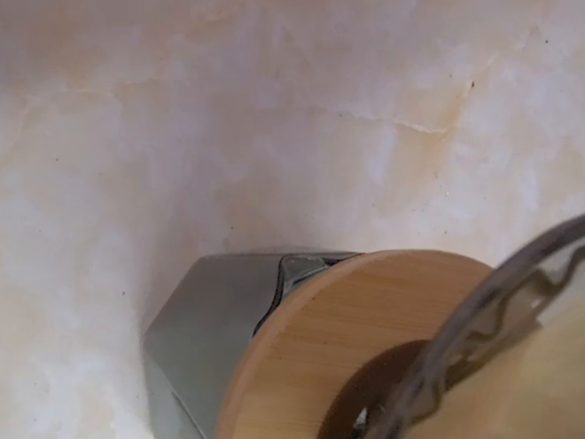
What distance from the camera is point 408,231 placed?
27.0 centimetres

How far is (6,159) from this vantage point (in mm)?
203

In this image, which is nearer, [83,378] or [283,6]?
[83,378]

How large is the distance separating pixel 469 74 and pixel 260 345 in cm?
20.0

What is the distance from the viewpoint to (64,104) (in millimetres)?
213

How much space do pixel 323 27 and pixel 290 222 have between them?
0.248 ft

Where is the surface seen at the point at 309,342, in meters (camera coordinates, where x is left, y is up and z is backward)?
(-0.003, -0.026, -0.130)

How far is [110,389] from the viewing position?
21.2cm

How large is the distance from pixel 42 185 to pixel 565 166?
24.3cm

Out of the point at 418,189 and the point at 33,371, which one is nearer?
the point at 33,371

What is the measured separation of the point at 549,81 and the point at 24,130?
0.24 m

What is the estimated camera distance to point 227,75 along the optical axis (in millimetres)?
239

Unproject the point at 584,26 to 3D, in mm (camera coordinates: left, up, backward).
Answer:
(-139, 85, -317)

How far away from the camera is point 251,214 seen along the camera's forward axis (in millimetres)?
240

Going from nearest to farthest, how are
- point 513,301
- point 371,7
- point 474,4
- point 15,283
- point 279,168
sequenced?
point 513,301, point 15,283, point 279,168, point 371,7, point 474,4

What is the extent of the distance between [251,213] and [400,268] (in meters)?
0.11

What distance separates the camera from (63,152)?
0.694 ft

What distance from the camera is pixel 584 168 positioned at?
0.31 m

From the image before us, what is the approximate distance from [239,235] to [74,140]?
70mm

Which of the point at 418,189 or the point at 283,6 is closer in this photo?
the point at 283,6

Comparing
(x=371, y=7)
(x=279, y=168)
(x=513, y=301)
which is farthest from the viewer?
(x=371, y=7)

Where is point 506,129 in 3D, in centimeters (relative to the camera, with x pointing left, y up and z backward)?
(-9.8, 3.7, -29.5)

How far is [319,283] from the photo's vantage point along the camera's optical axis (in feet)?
0.44
